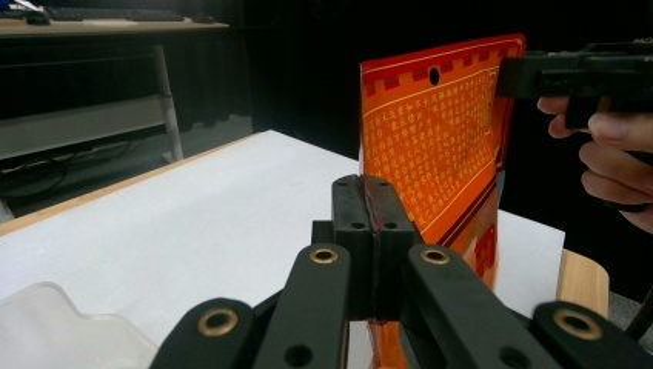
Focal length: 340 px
**Does the spot at pixel [424, 331] lie farther from the camera than the spot at pixel [40, 343]?**
No

**What's the range from the camera to the spot at pixel [626, 192]?**
About 221 mm

**How far away from the viewer does the spot at pixel [385, 208] sit?**
About 89 mm

**Please identify which of the spot at pixel [208, 157] and the spot at pixel [430, 174] is nearest the camera.**
The spot at pixel [430, 174]

**Tell me how far into the scene the spot at pixel [265, 154] sits, measured from the camera.**
About 555 mm

